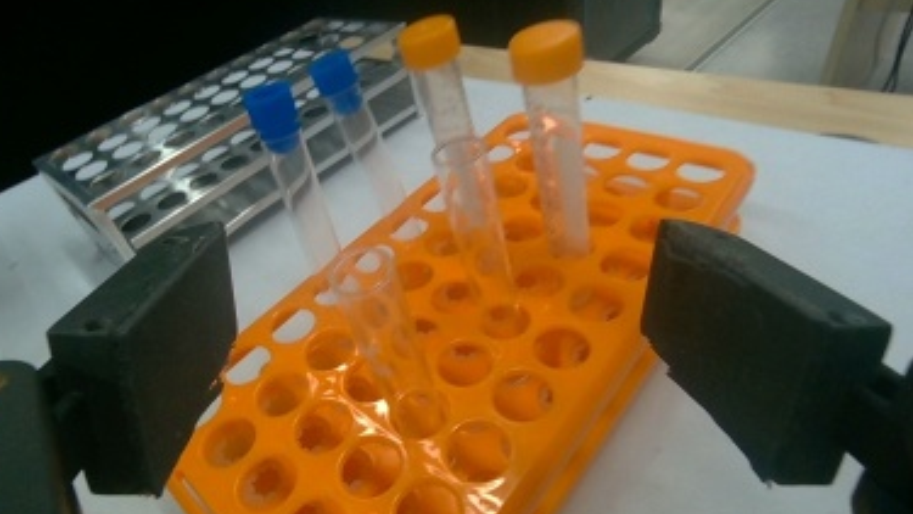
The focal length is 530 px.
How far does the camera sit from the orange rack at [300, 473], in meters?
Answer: 0.157
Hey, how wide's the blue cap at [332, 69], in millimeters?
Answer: 15
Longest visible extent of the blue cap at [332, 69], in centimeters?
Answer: 2.2
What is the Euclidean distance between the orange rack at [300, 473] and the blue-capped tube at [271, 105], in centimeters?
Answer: 11.3
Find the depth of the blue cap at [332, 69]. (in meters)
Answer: 0.186
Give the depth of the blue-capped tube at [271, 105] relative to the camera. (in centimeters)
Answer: 16.6
